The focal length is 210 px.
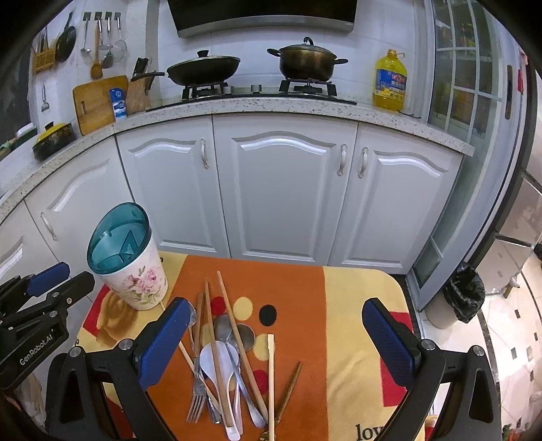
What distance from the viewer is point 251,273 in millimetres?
363

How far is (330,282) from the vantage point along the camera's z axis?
0.347m

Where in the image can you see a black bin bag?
(464,294)

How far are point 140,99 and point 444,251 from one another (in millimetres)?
1652

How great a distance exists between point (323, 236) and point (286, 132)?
1.401 ft

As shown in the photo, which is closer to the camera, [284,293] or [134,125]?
[284,293]

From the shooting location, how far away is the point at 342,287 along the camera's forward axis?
0.338 m

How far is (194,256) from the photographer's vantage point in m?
0.392

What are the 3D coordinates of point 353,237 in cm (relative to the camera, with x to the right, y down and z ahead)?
(32.5, -1.3, 79.9)

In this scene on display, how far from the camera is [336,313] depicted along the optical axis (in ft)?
0.990

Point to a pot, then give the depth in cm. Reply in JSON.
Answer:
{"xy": [306, 62], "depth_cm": 55.9}

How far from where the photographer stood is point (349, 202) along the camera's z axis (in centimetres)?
69.4

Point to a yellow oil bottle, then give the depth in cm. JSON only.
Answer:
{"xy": [390, 81], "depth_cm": 64.9}

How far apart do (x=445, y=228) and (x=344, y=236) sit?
1.566 ft

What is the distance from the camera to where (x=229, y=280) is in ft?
1.153

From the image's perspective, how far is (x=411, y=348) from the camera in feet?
0.198

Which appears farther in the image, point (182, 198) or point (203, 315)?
point (182, 198)

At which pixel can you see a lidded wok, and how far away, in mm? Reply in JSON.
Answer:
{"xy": [203, 69], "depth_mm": 574}

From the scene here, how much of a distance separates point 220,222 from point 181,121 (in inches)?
17.00

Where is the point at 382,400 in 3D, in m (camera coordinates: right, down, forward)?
(0.148, 0.213, 0.189)

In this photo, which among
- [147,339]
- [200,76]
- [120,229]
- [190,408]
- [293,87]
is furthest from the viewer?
[293,87]
